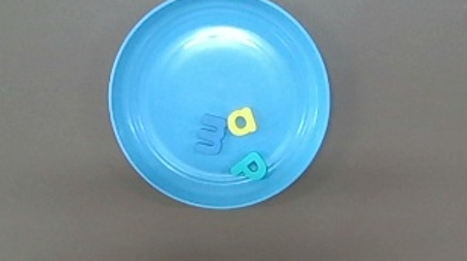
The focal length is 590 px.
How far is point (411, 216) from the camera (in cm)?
57.4
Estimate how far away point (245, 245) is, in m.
0.578
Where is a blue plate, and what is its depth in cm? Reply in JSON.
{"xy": [213, 53], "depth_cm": 53.5}
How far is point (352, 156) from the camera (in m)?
0.560
